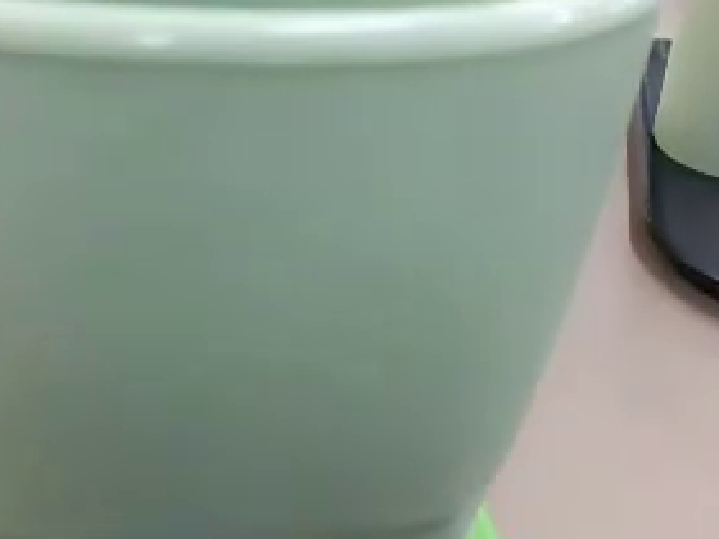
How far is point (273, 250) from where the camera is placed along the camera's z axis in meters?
0.054

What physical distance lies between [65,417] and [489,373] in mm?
32

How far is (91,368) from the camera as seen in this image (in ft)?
0.192

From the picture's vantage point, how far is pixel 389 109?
50mm

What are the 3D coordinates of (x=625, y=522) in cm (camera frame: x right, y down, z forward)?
(8.6, 8.0, 28.1)

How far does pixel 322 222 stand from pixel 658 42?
667mm

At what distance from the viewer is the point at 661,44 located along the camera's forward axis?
66.0cm

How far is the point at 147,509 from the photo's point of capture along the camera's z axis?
68mm

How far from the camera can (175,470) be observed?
0.065 m

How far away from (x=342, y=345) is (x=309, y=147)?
0.016m

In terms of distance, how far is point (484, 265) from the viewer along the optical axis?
0.062 metres

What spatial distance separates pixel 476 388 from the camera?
71 mm

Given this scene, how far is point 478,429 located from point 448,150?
0.031 metres

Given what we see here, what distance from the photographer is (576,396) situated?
330mm

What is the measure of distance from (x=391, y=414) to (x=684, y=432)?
0.283 metres

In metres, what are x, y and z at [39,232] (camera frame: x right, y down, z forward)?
(-0.019, -0.002, 0.052)

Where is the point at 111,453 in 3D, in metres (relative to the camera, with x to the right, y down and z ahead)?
(-0.017, 0.013, 0.064)
